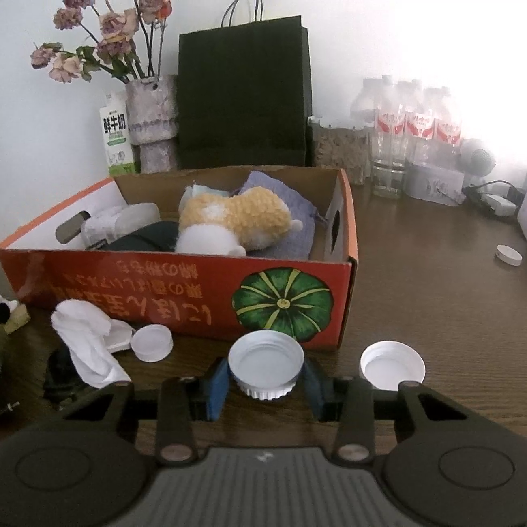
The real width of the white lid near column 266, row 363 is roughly 36 millimeters.
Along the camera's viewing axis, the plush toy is 252 millimeters out.
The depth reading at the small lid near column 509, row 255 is 292 millimeters.
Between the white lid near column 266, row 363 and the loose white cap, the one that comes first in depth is the white lid.
